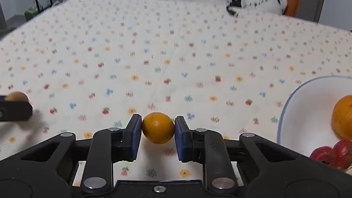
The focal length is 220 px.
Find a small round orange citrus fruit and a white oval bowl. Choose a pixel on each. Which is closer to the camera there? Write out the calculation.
Small round orange citrus fruit: at (158, 127), depth ≈ 13.3 cm
White oval bowl: at (297, 108), depth ≈ 15.4 cm
Depths: 13.3 < 15.4
Closer: small round orange citrus fruit
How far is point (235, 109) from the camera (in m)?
0.202
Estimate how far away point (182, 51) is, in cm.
28.8
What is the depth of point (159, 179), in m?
0.147
